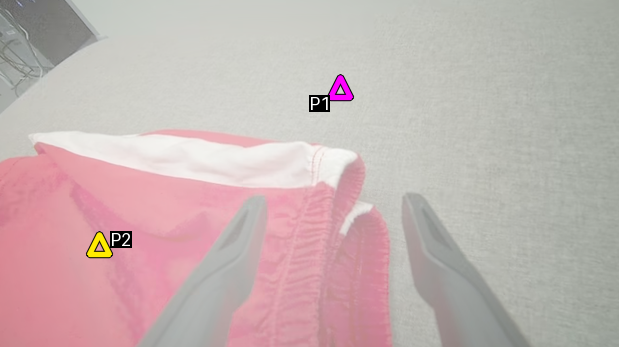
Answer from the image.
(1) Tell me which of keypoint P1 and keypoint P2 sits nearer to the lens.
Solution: Keypoint P2 is closest.
